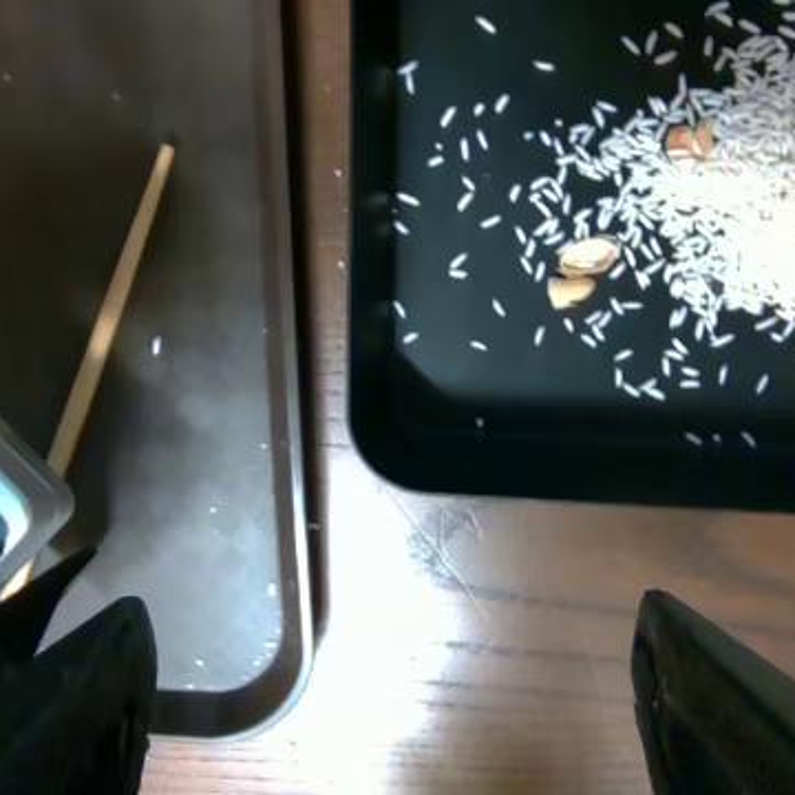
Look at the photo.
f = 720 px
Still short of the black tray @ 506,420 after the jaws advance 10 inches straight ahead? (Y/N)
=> N
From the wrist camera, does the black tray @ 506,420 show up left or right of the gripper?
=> Right
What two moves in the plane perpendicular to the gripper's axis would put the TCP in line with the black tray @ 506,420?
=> Right 1.8 inches, down 1.8 inches
